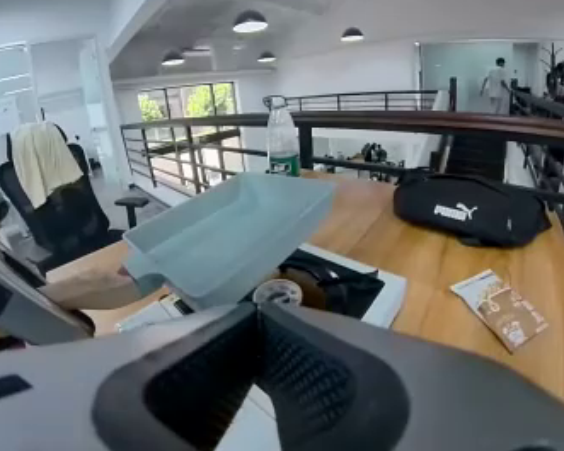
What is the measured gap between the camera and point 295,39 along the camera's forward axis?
18.509 ft

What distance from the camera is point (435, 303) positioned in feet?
1.315

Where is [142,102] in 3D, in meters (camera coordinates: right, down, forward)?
(-3.081, -2.599, 4.723)

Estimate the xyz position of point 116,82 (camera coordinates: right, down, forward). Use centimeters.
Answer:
(-340.4, -281.1, 410.8)

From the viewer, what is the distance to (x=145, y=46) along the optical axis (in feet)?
13.698

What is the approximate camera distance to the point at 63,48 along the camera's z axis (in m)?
2.140

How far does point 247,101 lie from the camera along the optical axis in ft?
20.342

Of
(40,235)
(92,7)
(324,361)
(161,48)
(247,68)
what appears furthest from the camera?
(247,68)

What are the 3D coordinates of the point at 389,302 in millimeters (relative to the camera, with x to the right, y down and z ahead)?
(139, 103, 330)

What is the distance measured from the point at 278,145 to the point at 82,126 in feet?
11.845

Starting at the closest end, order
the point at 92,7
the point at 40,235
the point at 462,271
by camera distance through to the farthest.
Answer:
the point at 462,271 → the point at 40,235 → the point at 92,7

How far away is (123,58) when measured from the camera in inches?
156.81

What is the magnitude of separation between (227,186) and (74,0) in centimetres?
403.5

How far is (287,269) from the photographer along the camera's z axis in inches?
15.94

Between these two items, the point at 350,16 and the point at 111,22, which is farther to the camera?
the point at 350,16

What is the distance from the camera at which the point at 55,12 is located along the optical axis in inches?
70.61

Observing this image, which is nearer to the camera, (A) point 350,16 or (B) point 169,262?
(B) point 169,262

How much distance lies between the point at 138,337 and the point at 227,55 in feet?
22.330

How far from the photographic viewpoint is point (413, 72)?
190.21 inches

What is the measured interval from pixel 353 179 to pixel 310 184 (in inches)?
26.41

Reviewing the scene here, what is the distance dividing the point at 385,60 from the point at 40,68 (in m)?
6.558

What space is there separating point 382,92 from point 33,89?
662.1cm

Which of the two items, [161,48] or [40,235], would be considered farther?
[161,48]
